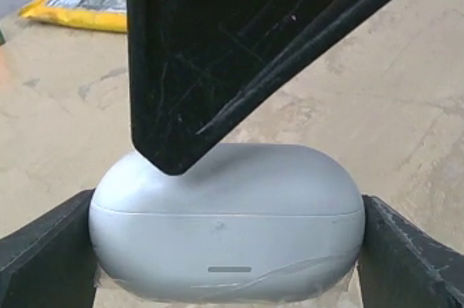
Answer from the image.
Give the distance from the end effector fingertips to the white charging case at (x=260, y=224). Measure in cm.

roughly 2.7 centimeters

